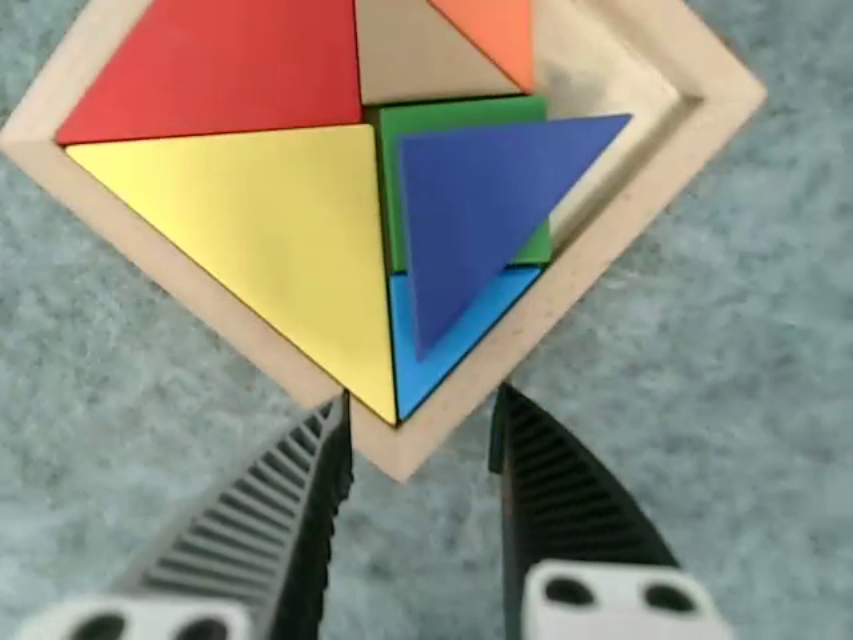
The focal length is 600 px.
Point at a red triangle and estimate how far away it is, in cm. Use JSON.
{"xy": [220, 68], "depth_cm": 11.9}
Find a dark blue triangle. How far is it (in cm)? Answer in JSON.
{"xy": [481, 200], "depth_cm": 11.9}
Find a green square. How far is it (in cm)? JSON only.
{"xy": [397, 119], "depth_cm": 11.9}
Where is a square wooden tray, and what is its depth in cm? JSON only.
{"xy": [607, 235], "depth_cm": 12.5}
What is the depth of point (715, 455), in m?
0.14
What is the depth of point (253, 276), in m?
0.13
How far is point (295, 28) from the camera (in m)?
0.12
